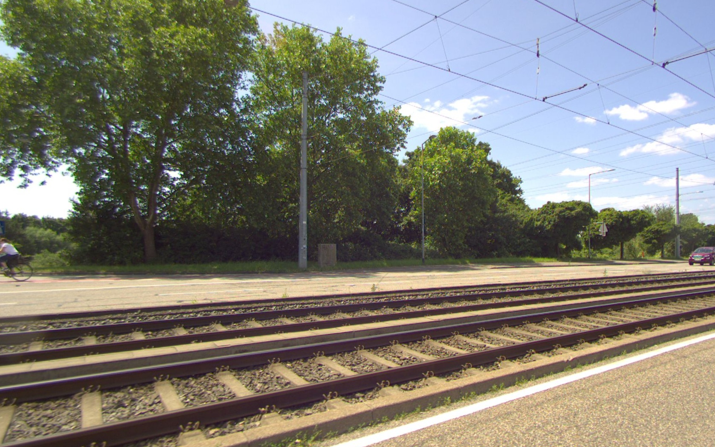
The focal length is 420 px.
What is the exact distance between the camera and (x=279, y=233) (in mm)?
31293

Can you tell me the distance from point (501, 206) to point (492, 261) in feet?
54.4

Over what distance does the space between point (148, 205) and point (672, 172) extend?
2415 inches

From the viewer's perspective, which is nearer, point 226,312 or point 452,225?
point 226,312

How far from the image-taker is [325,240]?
29831 millimetres

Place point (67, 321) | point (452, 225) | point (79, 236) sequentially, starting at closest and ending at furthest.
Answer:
point (67, 321), point (79, 236), point (452, 225)

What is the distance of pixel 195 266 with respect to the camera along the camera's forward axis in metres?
25.1

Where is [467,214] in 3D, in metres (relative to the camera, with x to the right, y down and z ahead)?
(9.24, -0.69, 35.18)

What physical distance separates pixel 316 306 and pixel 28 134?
20334 mm

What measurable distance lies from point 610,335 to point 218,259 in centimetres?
2700

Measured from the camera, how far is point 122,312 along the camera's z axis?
811cm

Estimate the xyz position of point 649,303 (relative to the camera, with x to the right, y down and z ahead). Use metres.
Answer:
(7.93, 2.09, 11.11)

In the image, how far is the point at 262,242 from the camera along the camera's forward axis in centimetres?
3041

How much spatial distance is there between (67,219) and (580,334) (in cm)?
2984

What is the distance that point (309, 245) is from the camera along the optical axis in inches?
1266

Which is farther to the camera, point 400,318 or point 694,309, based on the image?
point 694,309

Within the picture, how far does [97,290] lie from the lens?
13.6 m

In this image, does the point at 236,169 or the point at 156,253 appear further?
the point at 236,169

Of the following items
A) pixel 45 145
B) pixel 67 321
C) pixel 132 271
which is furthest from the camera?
pixel 45 145

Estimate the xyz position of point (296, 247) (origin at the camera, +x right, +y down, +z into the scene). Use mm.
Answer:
(-4588, 1764, 31858)

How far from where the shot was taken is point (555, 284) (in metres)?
15.4

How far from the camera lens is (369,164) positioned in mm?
28631

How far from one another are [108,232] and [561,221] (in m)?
37.5
